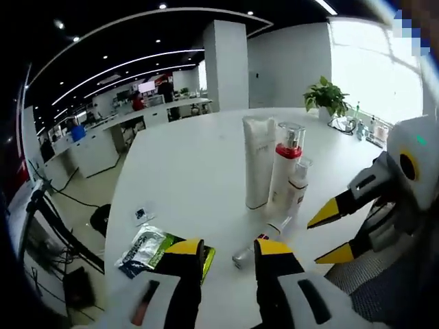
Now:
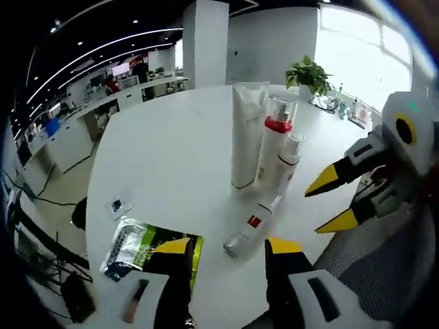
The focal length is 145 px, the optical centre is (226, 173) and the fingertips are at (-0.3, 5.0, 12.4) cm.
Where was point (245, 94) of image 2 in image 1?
[255, 126]
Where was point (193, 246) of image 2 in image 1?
[205, 253]
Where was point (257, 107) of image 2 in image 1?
[266, 136]
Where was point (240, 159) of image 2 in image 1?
[252, 183]
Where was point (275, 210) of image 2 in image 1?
[284, 230]
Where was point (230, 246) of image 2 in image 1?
[239, 259]
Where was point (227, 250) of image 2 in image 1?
[235, 262]
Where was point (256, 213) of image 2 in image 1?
[265, 232]
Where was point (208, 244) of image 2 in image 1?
[219, 256]
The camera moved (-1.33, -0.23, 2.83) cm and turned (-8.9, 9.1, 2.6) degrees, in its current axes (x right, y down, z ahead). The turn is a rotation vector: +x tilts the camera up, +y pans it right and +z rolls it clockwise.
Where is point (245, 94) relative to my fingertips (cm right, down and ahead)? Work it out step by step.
Match in image 1: (255, 126)
Lens distortion: too large to triangulate
Depth ≈ 13.5 cm
Right of the camera ≈ 2.0 cm
Down from the camera ≈ -8.2 cm
From the fingertips = (right, down, depth) − fingertips = (2.0, -8.2, 13.5) − (-0.3, 5.0, 12.4) = (2.3, -13.2, 1.1) cm
Would the fingertips close on that exact spot? no
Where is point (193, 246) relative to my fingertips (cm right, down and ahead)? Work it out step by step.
Match in image 1: (205, 253)
Lens distortion: too large to triangulate
Depth ≈ 18.7 cm
Right of the camera ≈ -4.7 cm
Down from the camera ≈ 10.6 cm
From the fingertips = (right, down, depth) − fingertips = (-4.7, 10.6, 18.7) − (-0.3, 5.0, 12.4) = (-4.4, 5.6, 6.3) cm
Would the fingertips close on that exact spot? no
